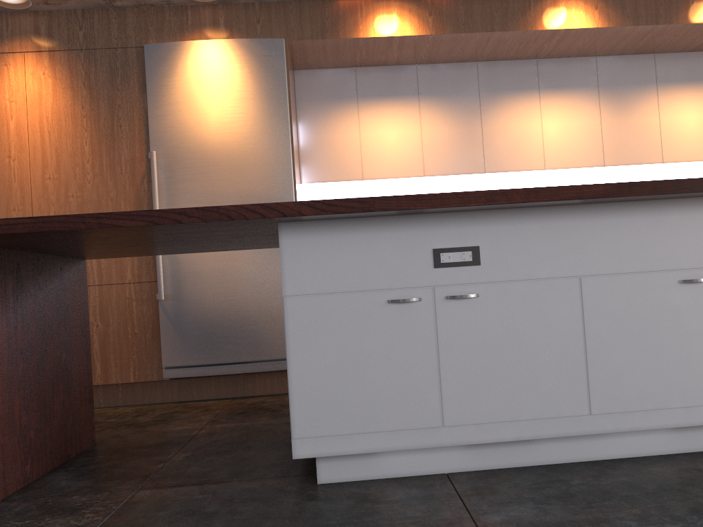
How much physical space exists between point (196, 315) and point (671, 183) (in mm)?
3040

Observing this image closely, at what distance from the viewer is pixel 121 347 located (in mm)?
4089

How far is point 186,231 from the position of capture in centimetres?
215

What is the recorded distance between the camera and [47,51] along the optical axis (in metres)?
4.13

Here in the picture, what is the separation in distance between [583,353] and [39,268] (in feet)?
7.23

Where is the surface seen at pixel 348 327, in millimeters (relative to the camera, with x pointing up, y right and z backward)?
(-173, -99, -2072)

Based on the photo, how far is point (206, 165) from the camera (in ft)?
13.4

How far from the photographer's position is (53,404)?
2.60 metres

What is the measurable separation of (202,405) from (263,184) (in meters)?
1.51

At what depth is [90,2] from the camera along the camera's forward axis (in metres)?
4.06

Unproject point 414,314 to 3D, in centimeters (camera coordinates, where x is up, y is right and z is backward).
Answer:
(-13, 13, -209)

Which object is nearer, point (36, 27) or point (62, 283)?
point (62, 283)

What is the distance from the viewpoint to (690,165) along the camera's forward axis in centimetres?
516

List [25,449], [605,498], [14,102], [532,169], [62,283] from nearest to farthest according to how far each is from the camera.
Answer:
[605,498]
[25,449]
[62,283]
[14,102]
[532,169]

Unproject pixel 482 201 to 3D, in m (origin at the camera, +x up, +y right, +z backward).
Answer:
(0.25, 0.35, -1.99)

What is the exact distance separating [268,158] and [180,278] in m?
1.00

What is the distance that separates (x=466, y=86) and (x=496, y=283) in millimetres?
3148

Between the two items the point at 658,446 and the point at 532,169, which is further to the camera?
the point at 532,169

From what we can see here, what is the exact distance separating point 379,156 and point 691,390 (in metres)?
3.16

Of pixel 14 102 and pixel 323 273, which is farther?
pixel 14 102

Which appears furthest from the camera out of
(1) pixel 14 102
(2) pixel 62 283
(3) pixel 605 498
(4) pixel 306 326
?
(1) pixel 14 102

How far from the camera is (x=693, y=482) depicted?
1870mm

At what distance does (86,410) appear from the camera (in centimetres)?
292
